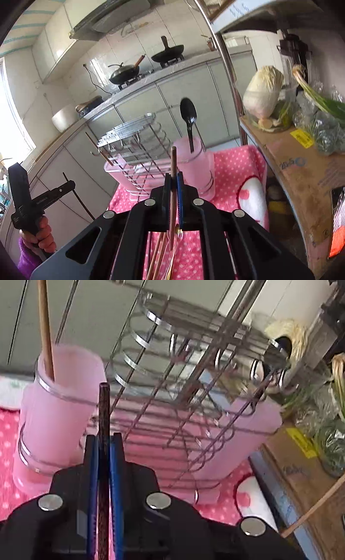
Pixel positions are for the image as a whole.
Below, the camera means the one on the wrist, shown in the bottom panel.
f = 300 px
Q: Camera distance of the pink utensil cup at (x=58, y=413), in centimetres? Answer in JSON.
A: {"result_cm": 23.8}
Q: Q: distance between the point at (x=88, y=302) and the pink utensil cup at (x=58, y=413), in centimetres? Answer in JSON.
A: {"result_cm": 84.3}
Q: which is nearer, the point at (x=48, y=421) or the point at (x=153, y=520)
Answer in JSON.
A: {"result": "point at (x=153, y=520)"}
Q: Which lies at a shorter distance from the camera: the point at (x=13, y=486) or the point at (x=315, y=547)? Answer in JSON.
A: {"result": "point at (x=13, y=486)"}
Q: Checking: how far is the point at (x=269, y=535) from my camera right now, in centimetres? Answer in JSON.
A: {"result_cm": 7.7}
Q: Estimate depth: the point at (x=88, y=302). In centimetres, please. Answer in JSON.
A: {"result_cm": 95.7}
